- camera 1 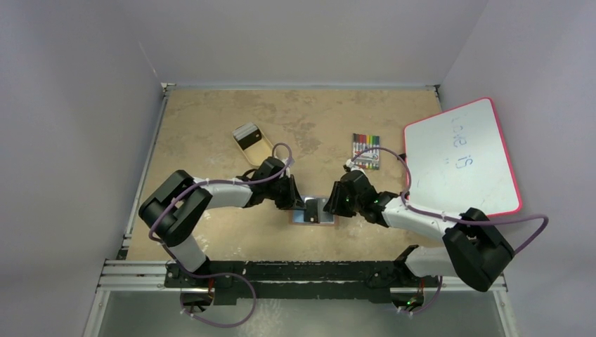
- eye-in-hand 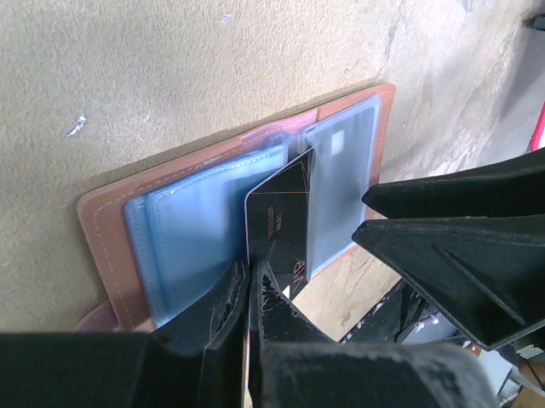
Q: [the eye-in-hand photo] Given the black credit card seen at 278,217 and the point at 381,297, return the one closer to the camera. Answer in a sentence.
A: Of the black credit card seen at 278,217 and the point at 381,297, the camera is closer to the black credit card seen at 278,217.
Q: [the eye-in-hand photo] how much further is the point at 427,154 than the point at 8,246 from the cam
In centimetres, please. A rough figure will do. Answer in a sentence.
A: The point at 427,154 is farther from the camera than the point at 8,246 by 18 centimetres.
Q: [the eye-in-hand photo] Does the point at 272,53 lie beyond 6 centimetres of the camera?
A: yes
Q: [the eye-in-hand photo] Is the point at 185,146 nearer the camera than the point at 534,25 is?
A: yes
